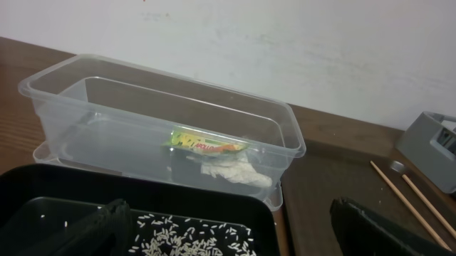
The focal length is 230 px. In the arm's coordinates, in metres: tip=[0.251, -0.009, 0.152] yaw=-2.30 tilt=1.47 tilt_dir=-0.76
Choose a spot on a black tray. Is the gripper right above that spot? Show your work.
Black tray: at (60, 193)
Where the gripper would land: below the picture
Error right in the picture ≈ -0.145 m
Error up in the picture ≈ 0.107 m
Picture right, in the arm's axes = (cos(yaw), sin(yaw)) = (cos(-2.30), sin(-2.30)) = (-0.666, -0.746)
Picture up, in the arm's axes = (-sin(yaw), cos(yaw)) = (0.746, -0.666)
Move = error right × picture right + error up × picture up = -0.145 × (-0.666, -0.746) + 0.107 × (0.746, -0.666) = (0.176, 0.037) m
Goal = tip + move = (0.251, -0.009) + (0.176, 0.037) = (0.427, 0.028) m
Length of the move = √(0.176² + 0.037²) = 0.180 m
Lined up (within 0.02 m)? 0.180 ≥ 0.02, so no
